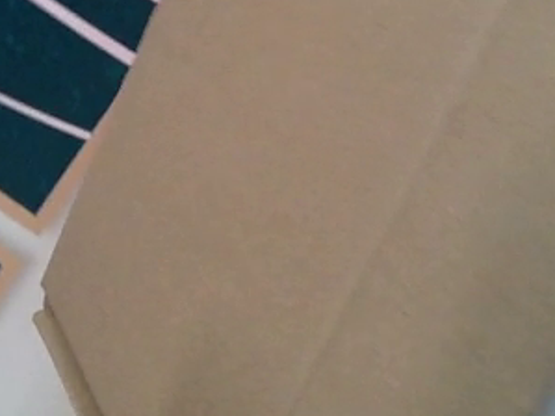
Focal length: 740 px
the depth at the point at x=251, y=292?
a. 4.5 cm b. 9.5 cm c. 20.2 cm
c.

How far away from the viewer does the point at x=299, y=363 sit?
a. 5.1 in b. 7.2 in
b.

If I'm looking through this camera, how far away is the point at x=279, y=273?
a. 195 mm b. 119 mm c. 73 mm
a.

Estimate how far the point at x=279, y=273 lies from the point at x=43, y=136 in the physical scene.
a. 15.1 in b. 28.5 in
a.

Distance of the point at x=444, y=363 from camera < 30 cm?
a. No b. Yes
b.

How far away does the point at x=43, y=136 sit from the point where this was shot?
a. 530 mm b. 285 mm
a.

